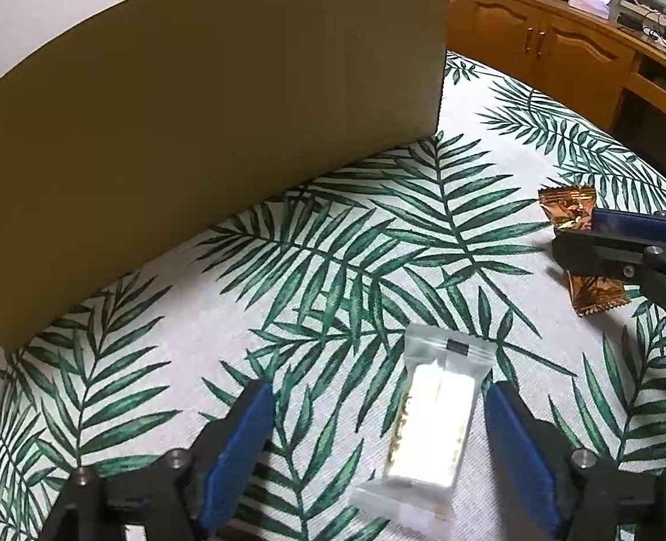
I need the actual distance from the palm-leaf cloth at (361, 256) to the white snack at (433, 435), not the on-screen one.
approximately 8.4 cm
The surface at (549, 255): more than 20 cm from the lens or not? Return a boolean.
false
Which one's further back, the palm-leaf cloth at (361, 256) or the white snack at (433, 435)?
the palm-leaf cloth
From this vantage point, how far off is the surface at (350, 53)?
approximately 14.2 cm
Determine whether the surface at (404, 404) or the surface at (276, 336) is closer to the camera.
the surface at (404, 404)
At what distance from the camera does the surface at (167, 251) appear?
approximately 17.2 cm
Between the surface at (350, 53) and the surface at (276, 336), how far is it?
approximately 12.9 cm
